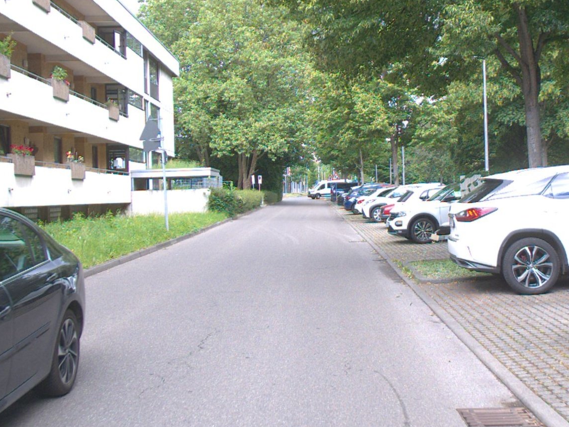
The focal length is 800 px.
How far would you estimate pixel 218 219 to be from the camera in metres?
35.6

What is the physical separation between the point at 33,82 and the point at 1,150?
2.70 m

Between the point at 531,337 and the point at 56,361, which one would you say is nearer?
the point at 56,361

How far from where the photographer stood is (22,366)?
5005 millimetres

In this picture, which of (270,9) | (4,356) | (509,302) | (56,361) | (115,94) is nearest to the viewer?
(4,356)

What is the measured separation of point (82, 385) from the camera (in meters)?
6.34

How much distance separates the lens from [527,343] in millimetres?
7835

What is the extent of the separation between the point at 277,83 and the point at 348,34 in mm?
59880

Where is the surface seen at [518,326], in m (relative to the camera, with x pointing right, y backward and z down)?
(2.56, -8.71, 1.18)

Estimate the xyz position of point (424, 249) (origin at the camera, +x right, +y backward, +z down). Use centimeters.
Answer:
(337, -1928, 83)

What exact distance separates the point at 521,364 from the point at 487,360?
0.41m

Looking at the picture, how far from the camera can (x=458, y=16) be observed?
38.3ft

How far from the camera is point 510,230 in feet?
35.6

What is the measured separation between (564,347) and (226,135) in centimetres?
6452

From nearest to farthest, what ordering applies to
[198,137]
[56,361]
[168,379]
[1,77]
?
1. [56,361]
2. [168,379]
3. [1,77]
4. [198,137]

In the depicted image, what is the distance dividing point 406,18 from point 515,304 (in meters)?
6.44

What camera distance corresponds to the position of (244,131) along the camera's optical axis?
70868 mm

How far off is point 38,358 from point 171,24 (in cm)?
7331

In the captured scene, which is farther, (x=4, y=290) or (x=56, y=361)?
(x=56, y=361)

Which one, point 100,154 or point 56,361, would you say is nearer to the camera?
point 56,361

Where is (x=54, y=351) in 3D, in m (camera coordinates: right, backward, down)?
(-1.63, -5.83, 0.93)

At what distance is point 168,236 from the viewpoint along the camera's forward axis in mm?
23240

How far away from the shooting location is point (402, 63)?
643 inches
